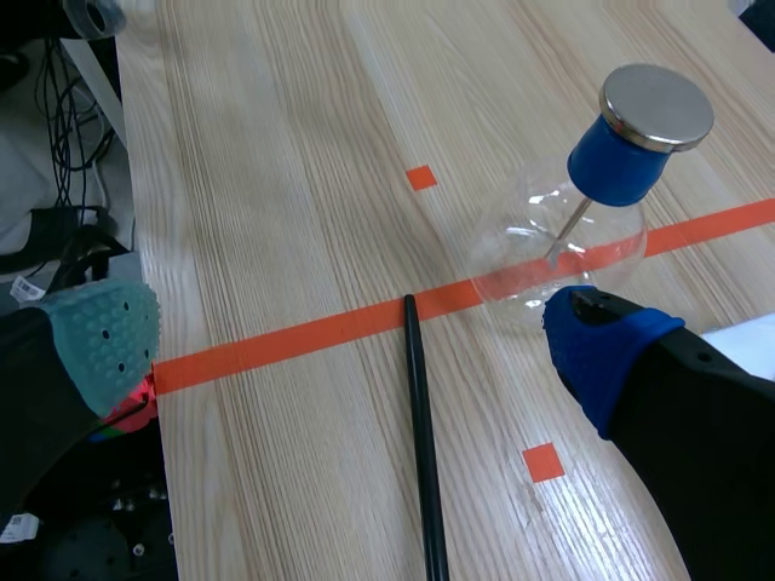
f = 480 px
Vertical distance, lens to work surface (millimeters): 287
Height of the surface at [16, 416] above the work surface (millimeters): 209
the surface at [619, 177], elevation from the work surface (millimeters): 127
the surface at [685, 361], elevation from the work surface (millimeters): 219
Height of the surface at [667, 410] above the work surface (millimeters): 212
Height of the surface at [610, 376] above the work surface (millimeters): 201
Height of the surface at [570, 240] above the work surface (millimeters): 84
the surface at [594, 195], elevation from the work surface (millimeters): 113
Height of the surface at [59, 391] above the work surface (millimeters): 203
